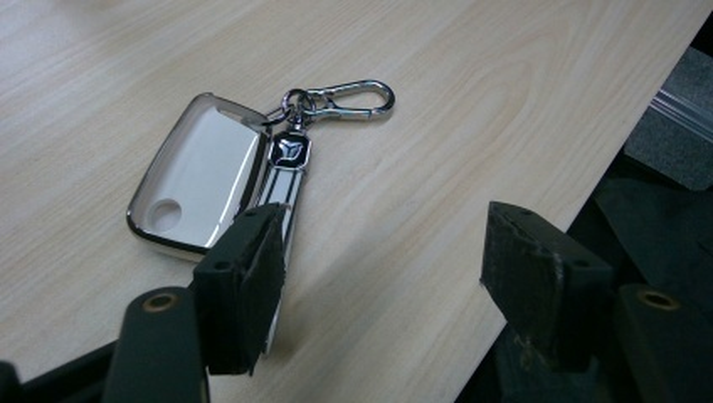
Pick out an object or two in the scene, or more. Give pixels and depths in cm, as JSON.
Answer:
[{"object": "key fob", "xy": [202, 172], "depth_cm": 13.8}]

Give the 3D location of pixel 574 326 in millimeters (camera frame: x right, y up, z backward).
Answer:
(42, -24, -70)

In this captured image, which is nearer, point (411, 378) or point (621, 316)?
point (621, 316)

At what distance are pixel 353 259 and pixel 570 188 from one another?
10.5cm

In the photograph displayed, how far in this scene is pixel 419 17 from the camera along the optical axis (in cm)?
20.2

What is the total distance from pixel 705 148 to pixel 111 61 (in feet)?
4.686

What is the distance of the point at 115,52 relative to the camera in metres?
0.173

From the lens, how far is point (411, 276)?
14.2 centimetres

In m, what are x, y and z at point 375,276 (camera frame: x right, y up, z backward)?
(0.007, -0.029, -0.140)

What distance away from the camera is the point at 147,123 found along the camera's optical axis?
6.27 inches

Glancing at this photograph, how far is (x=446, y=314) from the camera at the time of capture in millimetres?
137

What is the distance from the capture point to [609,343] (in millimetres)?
66

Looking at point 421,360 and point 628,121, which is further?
point 628,121

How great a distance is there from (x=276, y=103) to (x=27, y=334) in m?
0.126

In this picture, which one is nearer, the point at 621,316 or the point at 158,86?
the point at 621,316

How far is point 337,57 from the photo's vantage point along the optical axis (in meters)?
0.184

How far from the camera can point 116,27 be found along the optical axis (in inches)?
7.07

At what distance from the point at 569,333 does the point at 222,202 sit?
0.377ft
